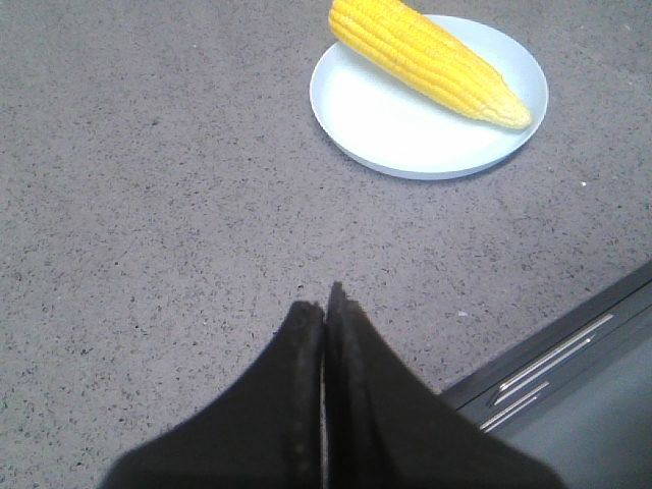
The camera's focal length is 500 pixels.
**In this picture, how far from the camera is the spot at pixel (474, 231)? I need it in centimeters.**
It's roughly 33.5 centimeters from the lens.

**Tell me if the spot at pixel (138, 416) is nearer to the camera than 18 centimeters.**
no

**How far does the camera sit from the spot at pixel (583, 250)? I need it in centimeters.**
That's 32.2 centimeters.

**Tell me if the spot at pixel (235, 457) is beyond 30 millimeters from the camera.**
yes

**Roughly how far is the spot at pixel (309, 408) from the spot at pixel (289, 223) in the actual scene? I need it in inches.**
roughly 10.9 inches

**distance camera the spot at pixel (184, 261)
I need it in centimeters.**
About 33.8 centimeters from the camera.

